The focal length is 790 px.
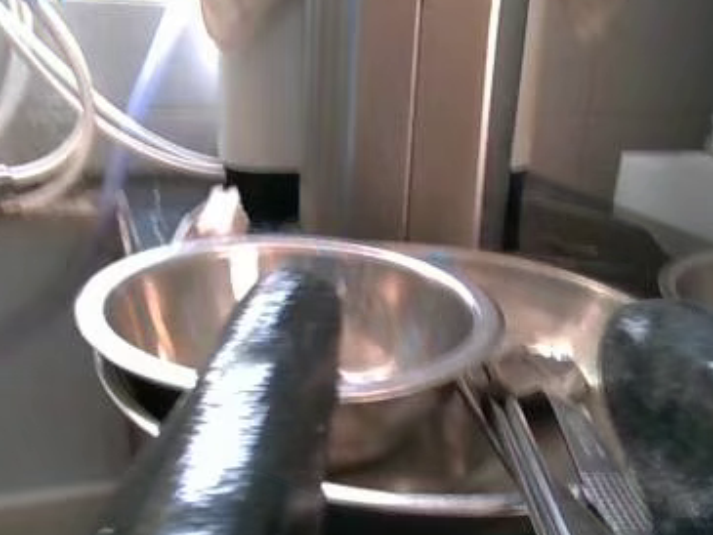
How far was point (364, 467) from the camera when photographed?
197mm

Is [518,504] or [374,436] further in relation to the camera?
[374,436]

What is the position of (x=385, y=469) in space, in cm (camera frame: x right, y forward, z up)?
(0.8, 19.8, -5.1)

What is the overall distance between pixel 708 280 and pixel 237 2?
0.931 feet

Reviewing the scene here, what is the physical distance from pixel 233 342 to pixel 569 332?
8.18 inches

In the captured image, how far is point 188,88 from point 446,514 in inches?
17.42

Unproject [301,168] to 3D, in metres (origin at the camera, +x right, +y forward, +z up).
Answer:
(-0.027, 0.400, 0.050)

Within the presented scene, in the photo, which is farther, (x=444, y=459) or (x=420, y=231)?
(x=420, y=231)

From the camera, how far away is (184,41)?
0.542 m

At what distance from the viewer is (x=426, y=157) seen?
38.2 centimetres

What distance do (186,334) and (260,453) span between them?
18.8 cm

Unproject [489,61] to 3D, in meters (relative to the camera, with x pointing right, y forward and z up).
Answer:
(0.063, 0.375, 0.097)

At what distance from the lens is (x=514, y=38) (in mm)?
378

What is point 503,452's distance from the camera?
183 millimetres

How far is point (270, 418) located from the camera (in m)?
0.067

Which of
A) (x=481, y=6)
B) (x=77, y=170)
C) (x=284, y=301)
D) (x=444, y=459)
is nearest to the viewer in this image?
(x=284, y=301)

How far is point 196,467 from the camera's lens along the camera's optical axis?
62 millimetres

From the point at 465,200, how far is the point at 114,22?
299 mm

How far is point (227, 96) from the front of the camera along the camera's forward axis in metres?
0.470

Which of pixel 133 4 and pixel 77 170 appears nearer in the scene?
pixel 77 170

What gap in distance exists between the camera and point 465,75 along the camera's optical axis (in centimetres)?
37.4

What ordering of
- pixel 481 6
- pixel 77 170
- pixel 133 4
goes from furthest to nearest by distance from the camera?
pixel 133 4, pixel 77 170, pixel 481 6

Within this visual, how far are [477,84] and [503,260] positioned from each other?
104mm
